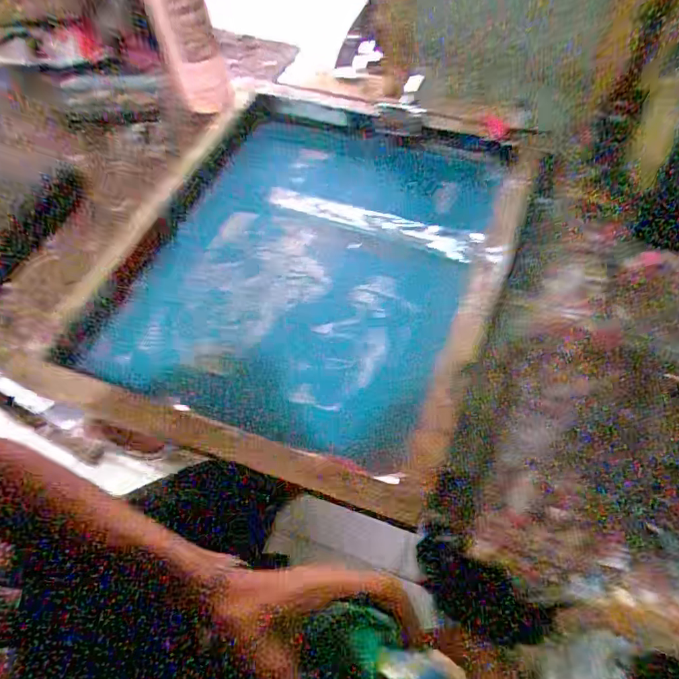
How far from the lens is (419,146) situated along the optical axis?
0.721 m

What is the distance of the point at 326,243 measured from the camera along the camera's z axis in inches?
26.01

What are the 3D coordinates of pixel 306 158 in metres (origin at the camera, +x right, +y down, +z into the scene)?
(-0.045, -0.266, 0.762)

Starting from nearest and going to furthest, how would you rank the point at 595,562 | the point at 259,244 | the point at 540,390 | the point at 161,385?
1. the point at 595,562
2. the point at 540,390
3. the point at 161,385
4. the point at 259,244

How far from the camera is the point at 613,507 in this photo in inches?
16.69

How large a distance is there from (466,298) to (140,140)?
54.7 cm

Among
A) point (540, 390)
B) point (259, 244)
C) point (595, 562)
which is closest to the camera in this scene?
point (595, 562)

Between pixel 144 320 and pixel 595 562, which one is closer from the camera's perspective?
pixel 595 562

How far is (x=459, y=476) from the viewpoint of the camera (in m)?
0.458

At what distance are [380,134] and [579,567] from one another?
2.017 feet

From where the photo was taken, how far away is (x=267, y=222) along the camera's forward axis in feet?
2.261

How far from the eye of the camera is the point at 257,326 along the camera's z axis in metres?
0.596

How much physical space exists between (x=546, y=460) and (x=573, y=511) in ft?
0.176

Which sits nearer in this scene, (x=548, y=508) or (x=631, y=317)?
(x=548, y=508)

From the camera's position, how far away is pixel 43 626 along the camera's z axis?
346 millimetres

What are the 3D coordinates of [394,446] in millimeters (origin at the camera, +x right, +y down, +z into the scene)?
(57, 109, 488)

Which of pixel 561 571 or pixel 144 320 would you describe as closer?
pixel 561 571

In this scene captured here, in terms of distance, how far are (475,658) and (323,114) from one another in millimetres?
729

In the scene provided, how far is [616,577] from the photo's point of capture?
39.2cm

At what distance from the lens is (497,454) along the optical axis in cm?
46.5

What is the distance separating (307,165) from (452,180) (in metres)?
0.211

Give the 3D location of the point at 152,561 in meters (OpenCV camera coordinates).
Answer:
(-0.136, 0.165, 0.365)

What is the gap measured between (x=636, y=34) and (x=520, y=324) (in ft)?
1.485
